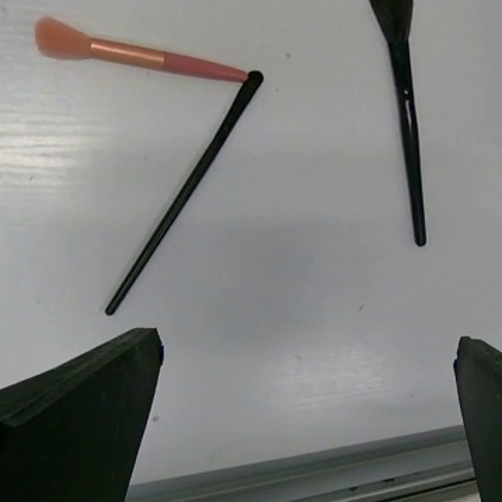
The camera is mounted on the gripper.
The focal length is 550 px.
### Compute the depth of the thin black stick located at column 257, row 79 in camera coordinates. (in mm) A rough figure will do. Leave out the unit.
342

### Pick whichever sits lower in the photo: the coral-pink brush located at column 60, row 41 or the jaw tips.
The jaw tips.

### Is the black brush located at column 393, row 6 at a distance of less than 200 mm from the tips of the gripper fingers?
No.

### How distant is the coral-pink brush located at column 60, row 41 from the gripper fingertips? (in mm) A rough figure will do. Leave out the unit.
255

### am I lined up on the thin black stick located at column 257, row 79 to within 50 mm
No.

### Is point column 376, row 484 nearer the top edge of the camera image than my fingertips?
No.

